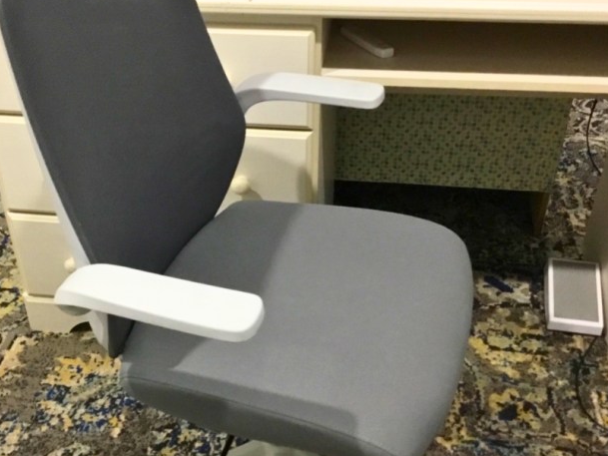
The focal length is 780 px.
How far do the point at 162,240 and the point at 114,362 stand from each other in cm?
64

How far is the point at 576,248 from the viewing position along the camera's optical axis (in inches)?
77.6

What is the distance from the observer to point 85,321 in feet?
5.49

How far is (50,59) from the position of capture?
0.86 metres

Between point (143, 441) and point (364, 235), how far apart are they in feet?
2.01

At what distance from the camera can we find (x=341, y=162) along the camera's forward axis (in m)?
1.97

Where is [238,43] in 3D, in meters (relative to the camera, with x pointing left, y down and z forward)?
(0.11, -0.31, 1.32)

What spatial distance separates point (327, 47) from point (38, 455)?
92 cm

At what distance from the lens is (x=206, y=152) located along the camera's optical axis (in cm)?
113

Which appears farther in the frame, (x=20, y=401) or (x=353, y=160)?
(x=353, y=160)

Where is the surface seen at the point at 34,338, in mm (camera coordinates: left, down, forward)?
(587, 241, 1666)

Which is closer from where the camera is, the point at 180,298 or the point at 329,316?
the point at 180,298

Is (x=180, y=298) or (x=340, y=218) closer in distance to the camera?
(x=180, y=298)

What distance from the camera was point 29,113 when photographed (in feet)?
2.72

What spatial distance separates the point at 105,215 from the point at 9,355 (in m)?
0.86

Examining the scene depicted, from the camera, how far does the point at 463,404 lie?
1.53 meters

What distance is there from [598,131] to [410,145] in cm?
80

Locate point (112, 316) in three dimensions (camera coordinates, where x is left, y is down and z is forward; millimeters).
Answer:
(236, 109, 948)

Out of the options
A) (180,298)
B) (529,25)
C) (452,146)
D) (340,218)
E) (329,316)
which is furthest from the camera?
(452,146)

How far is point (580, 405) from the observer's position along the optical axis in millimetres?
1541

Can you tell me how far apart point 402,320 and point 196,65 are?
1.51 feet

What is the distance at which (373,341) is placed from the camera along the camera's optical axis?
98cm

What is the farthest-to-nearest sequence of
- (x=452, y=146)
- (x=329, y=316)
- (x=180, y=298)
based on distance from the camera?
(x=452, y=146) → (x=329, y=316) → (x=180, y=298)
